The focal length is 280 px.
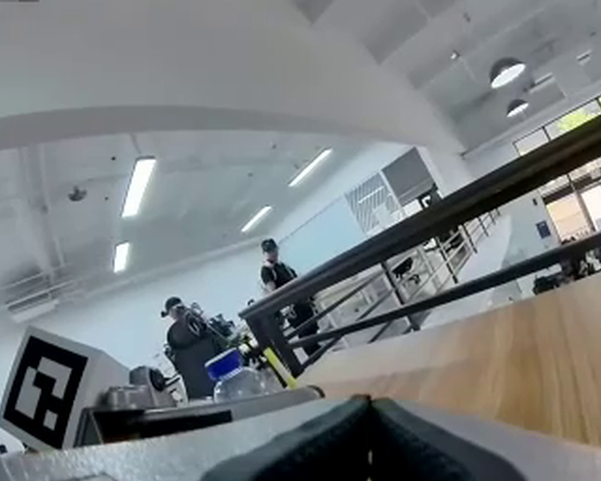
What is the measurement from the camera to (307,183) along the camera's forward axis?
6532 mm

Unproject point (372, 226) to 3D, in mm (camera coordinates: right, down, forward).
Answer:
(1545, -317, 5977)

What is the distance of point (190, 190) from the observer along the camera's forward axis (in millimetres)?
5831

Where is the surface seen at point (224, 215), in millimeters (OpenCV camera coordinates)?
(-1814, -606, 6846)

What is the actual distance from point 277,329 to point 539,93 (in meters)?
7.593

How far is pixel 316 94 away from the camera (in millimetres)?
2705

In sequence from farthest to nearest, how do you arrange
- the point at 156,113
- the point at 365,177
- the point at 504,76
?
1. the point at 365,177
2. the point at 504,76
3. the point at 156,113

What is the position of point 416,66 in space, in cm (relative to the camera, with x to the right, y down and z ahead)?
(211.8, -347.6, 482.4)

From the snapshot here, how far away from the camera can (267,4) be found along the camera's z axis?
282.8cm

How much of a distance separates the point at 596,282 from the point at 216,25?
294.4 cm

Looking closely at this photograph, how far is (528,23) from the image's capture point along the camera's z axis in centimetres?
376.5

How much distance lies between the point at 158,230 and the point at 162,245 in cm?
34.9

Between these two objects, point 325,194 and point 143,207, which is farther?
point 325,194

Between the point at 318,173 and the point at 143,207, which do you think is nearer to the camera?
the point at 143,207

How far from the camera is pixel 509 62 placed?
2881 millimetres

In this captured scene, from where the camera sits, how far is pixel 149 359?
5789mm

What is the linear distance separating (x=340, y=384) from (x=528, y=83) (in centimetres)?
771.4

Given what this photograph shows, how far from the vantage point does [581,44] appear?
3576mm

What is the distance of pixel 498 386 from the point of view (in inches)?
11.48

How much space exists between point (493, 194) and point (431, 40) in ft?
17.383

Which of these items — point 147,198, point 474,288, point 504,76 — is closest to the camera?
point 474,288

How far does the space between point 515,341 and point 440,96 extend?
7.114 m

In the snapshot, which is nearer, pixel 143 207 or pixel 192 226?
pixel 143 207
